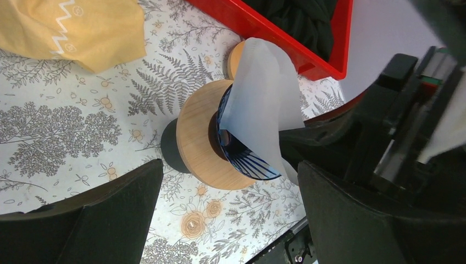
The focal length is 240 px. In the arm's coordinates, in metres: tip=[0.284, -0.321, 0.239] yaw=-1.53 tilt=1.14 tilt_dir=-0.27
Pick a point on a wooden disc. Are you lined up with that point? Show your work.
Wooden disc: pixel (212, 170)
Where the gripper would land if it went straight down: (145, 170)
Offset right in the image ≈ 0.034 m
Offset up in the image ≈ -0.001 m
Image right, in the arm's axes = (cos(yaw), sin(yaw)) = (cos(-1.53), sin(-1.53)) = (0.041, -0.999)
Image up, in the arm's axes = (-sin(yaw), cos(yaw)) = (0.999, 0.041)
Move = offset right · image right + offset up · image up = 0.034 · (0.041, -0.999) + (-0.001) · (0.999, 0.041) = (0.000, -0.034) m
New position = tip + move = (0.284, -0.321) + (0.000, -0.034) = (0.284, -0.355) m
Length of the move = √(0.000² + (-0.034)²) = 0.034 m
Lined up (within 0.02 m)? 0.034 ≥ 0.02, so no
